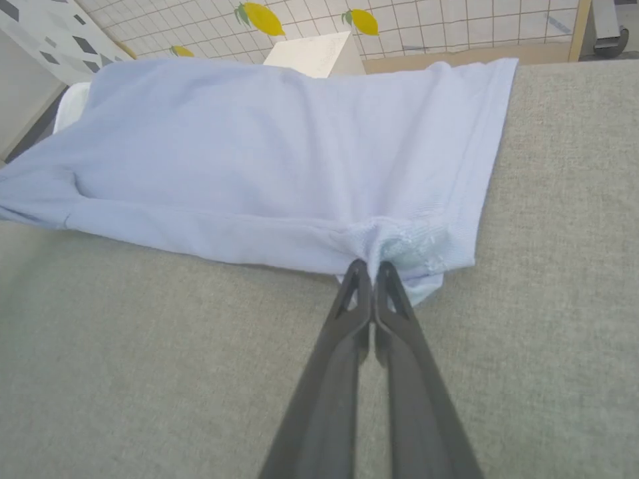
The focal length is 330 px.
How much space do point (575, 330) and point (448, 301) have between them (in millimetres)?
53

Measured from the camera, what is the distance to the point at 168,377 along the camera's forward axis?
20.3 cm

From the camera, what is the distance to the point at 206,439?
0.571 feet

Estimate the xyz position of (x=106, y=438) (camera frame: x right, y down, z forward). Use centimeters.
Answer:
(-12.4, 11.7, 20.4)

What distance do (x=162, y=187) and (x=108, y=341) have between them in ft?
0.38

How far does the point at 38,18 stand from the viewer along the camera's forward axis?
1.12 m

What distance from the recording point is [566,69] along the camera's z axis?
0.21 metres

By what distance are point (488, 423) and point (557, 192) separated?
11.9 cm

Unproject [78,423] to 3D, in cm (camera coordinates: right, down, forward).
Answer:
(-15.1, 11.6, 21.9)

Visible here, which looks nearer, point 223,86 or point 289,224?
point 289,224

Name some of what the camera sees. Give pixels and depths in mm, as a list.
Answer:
- small white box [316, 54]: 755 mm
- garment [266, 160]: 240 mm

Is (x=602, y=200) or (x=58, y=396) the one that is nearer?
(x=602, y=200)

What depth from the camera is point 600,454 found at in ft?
0.34

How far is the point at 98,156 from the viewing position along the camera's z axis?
311 millimetres

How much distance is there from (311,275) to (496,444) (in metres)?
0.12

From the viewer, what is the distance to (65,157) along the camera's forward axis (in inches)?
12.55

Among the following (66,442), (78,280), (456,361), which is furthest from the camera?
(78,280)

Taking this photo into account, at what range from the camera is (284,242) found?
0.605ft
